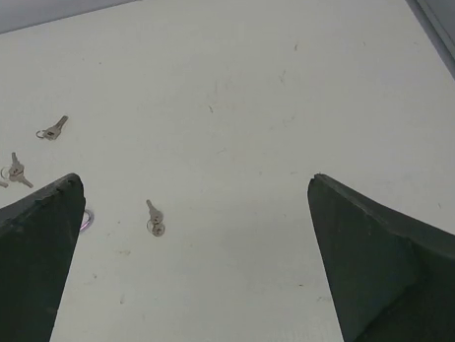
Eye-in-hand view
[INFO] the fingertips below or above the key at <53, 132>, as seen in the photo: below
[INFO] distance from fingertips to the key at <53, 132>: 0.439 metres
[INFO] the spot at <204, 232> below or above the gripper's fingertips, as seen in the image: below
